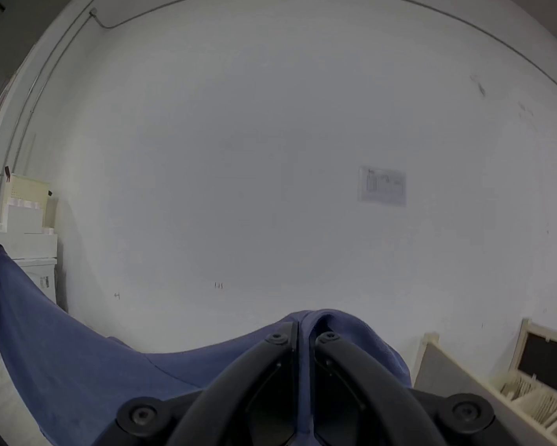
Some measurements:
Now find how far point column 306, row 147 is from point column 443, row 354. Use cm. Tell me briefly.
Best guess: 102.5 cm.
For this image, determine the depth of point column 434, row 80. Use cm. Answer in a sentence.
Its depth is about 93.2 cm.
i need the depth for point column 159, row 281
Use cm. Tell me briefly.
Maybe 95.4 cm.
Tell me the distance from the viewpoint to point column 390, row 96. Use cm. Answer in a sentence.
Point column 390, row 96 sits about 94.1 cm away.
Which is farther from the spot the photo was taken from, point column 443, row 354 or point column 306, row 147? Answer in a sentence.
Point column 306, row 147 is deeper.
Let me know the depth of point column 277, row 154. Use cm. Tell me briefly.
Looks like 95.8 cm.
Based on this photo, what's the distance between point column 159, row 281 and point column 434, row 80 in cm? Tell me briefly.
About 187.1 cm apart.
